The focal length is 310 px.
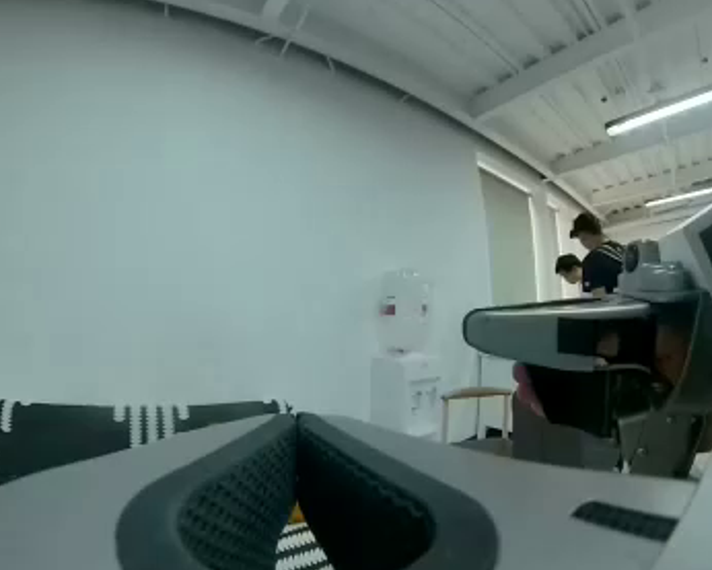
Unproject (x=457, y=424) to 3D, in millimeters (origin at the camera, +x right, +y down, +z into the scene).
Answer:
(837, 1119, 2437)

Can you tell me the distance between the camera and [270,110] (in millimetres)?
1668

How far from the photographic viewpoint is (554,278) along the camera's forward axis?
432.3 cm

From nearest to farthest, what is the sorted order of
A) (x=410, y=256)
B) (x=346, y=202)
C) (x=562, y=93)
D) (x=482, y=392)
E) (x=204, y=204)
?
(x=204, y=204)
(x=482, y=392)
(x=346, y=202)
(x=410, y=256)
(x=562, y=93)

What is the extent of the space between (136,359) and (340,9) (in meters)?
2.409

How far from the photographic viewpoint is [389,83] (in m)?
2.216

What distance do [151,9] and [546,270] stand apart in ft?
16.712

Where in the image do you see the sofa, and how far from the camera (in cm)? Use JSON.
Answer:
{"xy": [31, 437], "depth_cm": 76.4}

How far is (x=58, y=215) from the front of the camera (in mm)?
960

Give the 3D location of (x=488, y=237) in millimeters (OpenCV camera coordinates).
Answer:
(1325, -451, 3052)

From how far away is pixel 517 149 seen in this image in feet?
11.000

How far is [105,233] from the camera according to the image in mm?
1094

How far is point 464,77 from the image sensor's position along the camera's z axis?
2424 millimetres

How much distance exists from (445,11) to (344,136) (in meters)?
1.172

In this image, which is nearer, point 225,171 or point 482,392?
point 225,171

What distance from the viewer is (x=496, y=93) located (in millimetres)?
2513

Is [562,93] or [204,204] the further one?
[562,93]

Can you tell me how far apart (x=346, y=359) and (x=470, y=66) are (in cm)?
254.4
